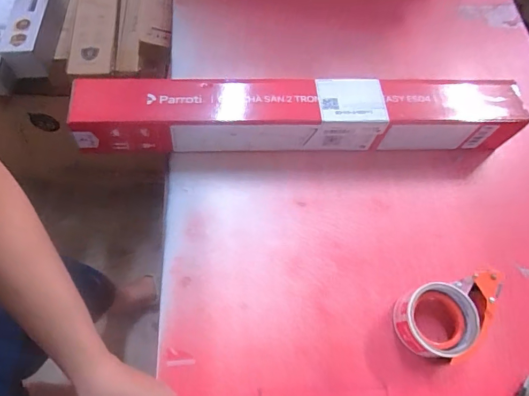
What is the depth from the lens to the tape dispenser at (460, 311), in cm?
51.5
